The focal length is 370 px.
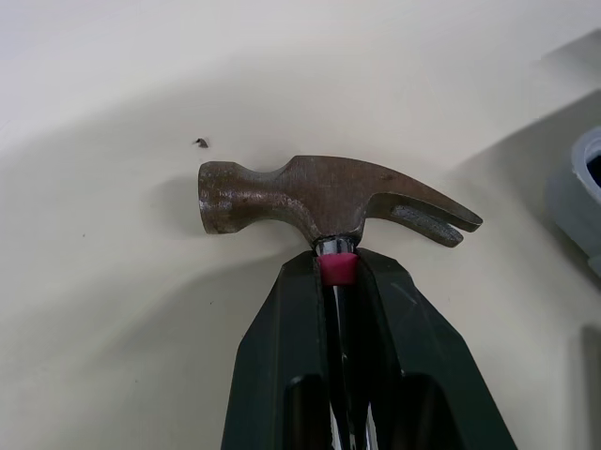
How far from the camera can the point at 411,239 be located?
0.367 ft

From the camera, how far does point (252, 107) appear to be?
0.132m

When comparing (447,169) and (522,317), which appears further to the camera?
(447,169)

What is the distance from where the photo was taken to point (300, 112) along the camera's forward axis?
13.0 centimetres

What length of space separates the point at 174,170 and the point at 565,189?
119mm

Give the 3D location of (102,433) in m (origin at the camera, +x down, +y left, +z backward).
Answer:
(0.048, 0.047, -0.085)

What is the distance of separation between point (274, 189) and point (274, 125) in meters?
0.041

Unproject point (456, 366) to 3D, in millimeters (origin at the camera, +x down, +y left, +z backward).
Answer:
(23, -25, -61)

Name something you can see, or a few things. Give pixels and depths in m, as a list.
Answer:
- hammer (329, 192): 0.098 m

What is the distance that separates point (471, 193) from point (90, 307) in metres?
0.117

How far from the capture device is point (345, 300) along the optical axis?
0.086m

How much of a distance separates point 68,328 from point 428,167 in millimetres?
115

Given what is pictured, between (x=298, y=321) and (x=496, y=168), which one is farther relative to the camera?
(x=496, y=168)

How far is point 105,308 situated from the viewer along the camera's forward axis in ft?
0.325

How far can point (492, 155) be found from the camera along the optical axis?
0.398 feet

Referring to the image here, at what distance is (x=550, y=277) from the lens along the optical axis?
10.3cm

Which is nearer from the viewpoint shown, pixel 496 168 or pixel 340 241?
pixel 340 241

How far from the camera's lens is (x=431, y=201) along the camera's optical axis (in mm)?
100
